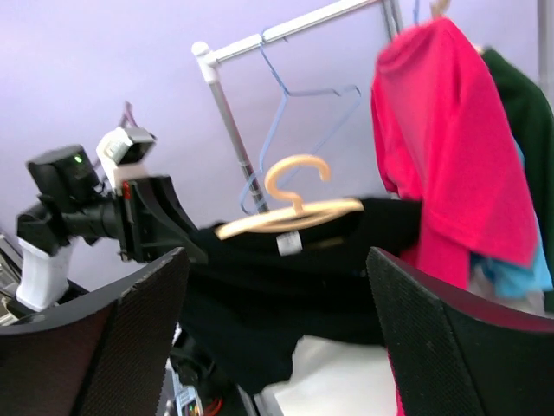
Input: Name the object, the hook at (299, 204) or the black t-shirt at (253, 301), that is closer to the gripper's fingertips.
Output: The hook.
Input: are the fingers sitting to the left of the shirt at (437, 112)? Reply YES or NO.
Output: YES.
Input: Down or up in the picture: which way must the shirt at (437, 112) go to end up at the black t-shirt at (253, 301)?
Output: Down.
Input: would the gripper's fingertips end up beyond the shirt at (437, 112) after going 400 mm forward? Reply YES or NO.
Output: YES.
